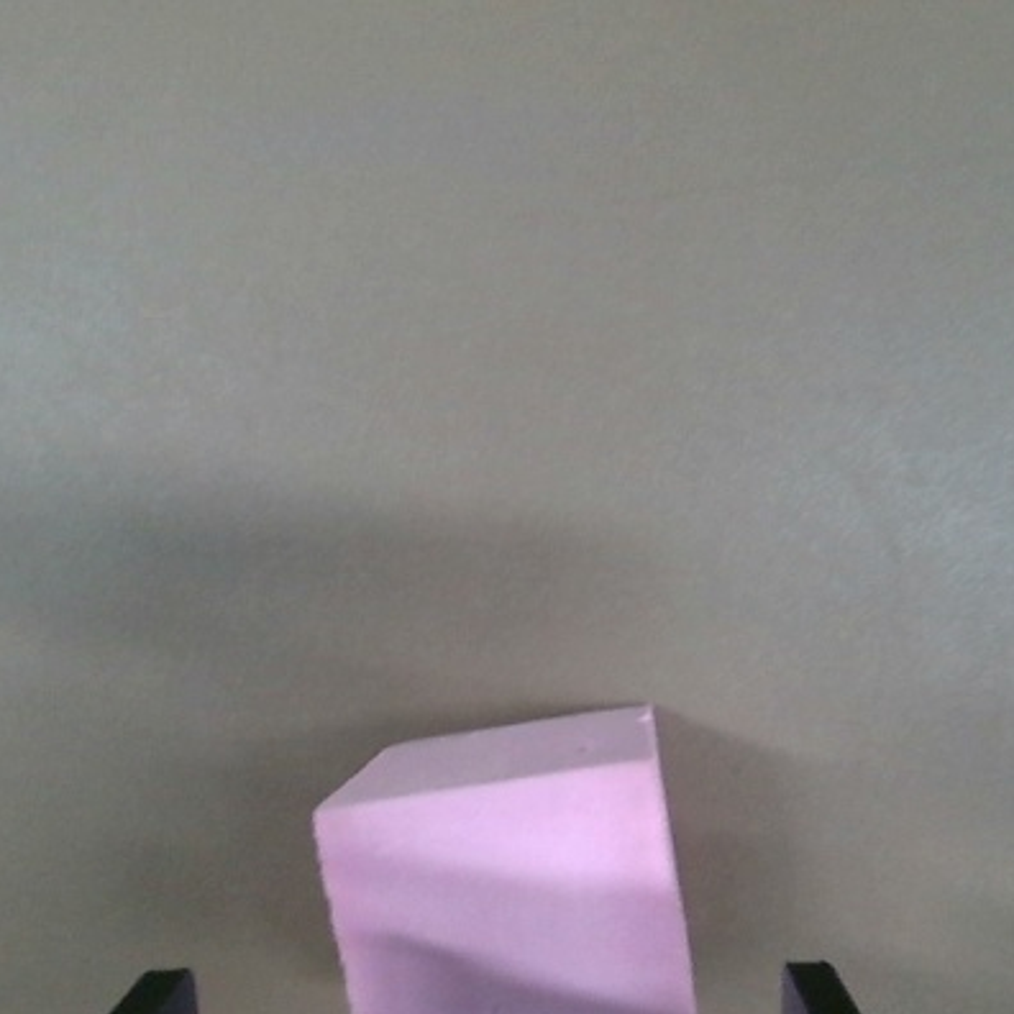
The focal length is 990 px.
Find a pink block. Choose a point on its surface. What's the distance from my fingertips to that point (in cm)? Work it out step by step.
Where the fingertips would meet: pixel (494, 979), depth ~ 16.4 cm
Pink block: pixel (492, 859), depth ~ 17.5 cm
Forward = object depth - fingertip depth = 17.5 - 16.4 = 1.1 cm
Right of the fingertips ~ -0.1 cm
Down from the fingertips ~ -1.7 cm
Straight-line distance = sqrt(forward**2 + right**2 + down**2) = sqrt(1.1**2 + (-0.1)**2 + (-1.7)**2) = 2.0 cm
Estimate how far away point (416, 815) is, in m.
0.176
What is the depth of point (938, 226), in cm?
21.4
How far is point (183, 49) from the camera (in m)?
0.226
